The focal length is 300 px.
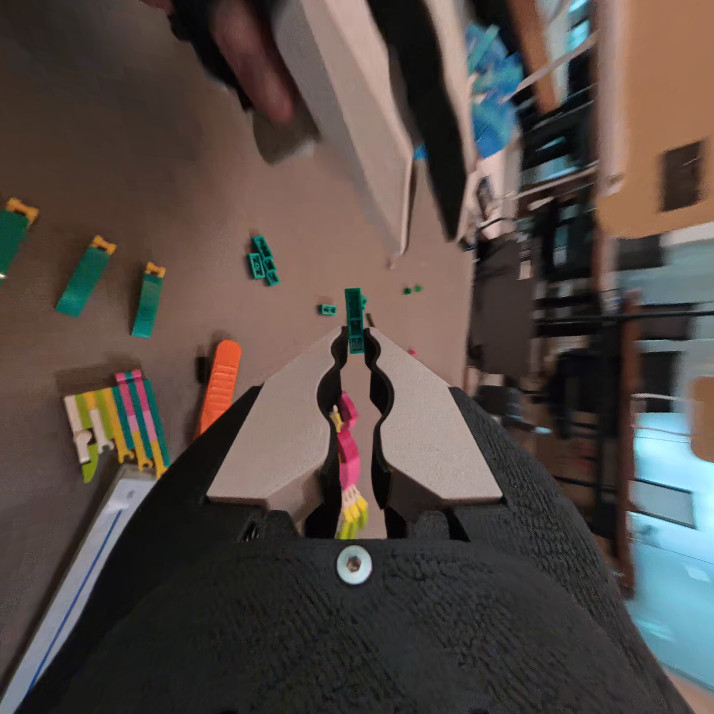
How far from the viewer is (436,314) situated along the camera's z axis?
1.282 ft

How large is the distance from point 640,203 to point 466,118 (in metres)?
0.44

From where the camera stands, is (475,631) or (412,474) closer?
(475,631)

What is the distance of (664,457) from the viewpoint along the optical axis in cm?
271.9

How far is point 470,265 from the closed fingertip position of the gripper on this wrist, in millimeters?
383

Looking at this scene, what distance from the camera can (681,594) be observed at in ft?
8.31

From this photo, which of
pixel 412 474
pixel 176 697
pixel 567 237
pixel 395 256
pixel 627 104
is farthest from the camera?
pixel 567 237

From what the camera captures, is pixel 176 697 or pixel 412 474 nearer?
pixel 176 697

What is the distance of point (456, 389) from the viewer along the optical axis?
95 millimetres

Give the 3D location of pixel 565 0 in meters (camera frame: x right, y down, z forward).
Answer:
(0.324, -0.555, 0.466)

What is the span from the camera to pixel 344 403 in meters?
0.24

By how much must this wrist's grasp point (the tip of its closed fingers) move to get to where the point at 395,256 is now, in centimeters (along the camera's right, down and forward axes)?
(4.1, -9.4, 16.8)

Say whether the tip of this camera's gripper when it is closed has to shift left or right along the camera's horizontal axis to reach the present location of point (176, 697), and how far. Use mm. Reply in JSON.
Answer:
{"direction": "left", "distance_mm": 22}

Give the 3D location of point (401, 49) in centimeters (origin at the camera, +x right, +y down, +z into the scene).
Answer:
(1.6, -10.9, 10.6)

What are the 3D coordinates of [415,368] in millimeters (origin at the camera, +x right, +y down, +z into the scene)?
(20, 4, 105)

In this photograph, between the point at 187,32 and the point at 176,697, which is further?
the point at 187,32

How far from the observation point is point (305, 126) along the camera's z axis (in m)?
0.10

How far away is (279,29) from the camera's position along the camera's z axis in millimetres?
75

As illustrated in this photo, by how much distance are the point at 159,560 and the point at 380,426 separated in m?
0.05

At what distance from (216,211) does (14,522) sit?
0.18 m

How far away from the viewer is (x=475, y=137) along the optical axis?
0.846ft

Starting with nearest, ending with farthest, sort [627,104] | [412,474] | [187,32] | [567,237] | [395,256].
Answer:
[412,474] < [187,32] < [395,256] < [627,104] < [567,237]

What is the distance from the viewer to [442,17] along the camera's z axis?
0.332ft

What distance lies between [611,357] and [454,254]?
1374 mm

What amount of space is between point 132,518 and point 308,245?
0.21 meters

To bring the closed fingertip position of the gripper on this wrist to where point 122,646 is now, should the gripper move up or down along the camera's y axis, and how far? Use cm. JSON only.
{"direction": "down", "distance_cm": 5.4}
